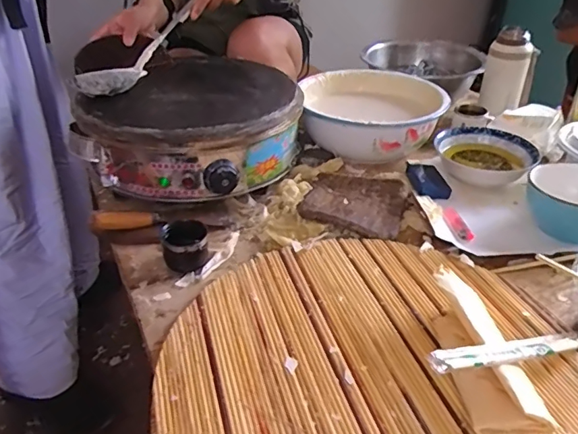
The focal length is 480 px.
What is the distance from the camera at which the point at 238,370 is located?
0.51 metres

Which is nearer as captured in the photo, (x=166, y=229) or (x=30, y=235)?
(x=166, y=229)

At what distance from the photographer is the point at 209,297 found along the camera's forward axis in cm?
59.4

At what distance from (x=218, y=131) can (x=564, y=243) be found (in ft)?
1.72

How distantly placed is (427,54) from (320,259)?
84.4 centimetres

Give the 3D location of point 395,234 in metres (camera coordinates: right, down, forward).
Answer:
(0.158, 0.026, 0.721)

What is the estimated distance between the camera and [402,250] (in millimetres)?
681

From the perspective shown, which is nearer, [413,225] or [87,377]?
[413,225]

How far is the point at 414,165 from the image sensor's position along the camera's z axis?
0.90 metres

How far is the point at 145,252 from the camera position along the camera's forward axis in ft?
2.28

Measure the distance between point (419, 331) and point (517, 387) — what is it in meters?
0.13

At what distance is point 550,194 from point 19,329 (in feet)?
3.14

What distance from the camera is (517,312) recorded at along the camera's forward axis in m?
0.58

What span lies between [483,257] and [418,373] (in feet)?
0.80

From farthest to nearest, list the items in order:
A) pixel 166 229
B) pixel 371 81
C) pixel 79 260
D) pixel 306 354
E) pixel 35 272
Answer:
pixel 79 260 → pixel 371 81 → pixel 35 272 → pixel 166 229 → pixel 306 354

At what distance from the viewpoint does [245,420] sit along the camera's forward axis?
45.8 centimetres

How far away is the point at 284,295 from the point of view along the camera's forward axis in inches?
23.67

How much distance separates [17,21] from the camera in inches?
33.17

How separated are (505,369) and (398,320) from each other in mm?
140

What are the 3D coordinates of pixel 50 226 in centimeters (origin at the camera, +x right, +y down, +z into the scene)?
(-48.4, 1.9, 96.9)

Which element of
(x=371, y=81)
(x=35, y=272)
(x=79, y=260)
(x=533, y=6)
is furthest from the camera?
(x=533, y=6)

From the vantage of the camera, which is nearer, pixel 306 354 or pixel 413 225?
pixel 306 354

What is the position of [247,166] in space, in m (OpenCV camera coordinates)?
(-0.066, -0.081, 0.769)
